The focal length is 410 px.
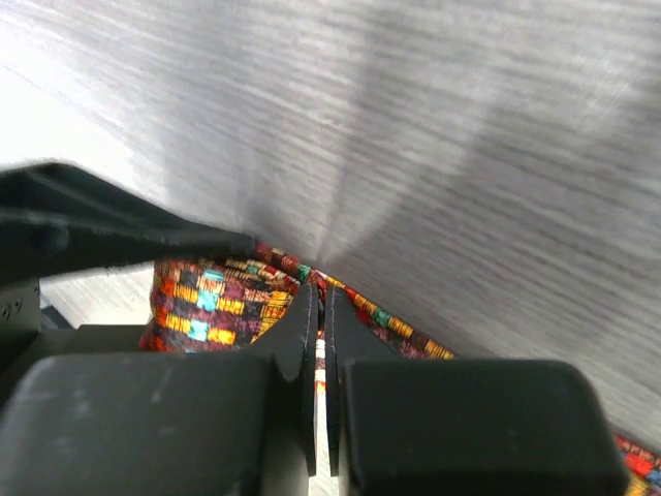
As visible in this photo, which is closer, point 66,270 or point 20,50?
point 66,270

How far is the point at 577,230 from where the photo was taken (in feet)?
0.323

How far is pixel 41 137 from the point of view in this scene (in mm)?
276

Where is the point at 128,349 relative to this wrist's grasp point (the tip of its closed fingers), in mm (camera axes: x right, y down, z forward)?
(-75, 21, 5)

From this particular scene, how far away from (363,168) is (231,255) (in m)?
0.064

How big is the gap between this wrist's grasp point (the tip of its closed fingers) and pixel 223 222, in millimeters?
65

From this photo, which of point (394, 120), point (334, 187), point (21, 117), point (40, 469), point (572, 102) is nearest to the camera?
point (40, 469)

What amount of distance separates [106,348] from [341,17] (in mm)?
143

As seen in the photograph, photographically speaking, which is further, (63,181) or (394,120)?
(63,181)

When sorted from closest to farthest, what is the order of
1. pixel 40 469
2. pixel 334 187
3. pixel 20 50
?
pixel 40 469 → pixel 334 187 → pixel 20 50

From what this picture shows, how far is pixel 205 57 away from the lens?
0.155 meters

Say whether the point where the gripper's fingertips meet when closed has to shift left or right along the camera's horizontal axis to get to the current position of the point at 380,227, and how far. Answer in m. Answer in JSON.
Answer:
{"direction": "right", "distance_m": 0.019}

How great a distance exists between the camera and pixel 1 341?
134 mm

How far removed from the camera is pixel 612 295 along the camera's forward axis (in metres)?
0.099

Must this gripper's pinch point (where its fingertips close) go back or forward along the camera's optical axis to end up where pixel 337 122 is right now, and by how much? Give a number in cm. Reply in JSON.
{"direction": "back", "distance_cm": 2.0}

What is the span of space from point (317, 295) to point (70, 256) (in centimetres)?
7.6

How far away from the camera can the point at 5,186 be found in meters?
0.120

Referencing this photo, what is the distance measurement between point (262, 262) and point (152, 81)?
9.7 cm

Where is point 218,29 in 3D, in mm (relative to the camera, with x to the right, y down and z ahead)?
(-41, -80, 146)

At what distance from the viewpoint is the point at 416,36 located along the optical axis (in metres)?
0.106

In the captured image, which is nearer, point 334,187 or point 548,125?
point 548,125

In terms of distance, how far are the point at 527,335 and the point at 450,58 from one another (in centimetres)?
7.9

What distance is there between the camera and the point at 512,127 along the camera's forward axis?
3.92 inches

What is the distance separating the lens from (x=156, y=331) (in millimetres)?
150

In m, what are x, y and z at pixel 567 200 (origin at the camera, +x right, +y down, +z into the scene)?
(0.057, -0.011, 0.098)

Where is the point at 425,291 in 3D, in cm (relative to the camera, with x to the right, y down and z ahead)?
(3.0, 1.4, 13.2)

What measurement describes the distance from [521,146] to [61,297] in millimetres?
420
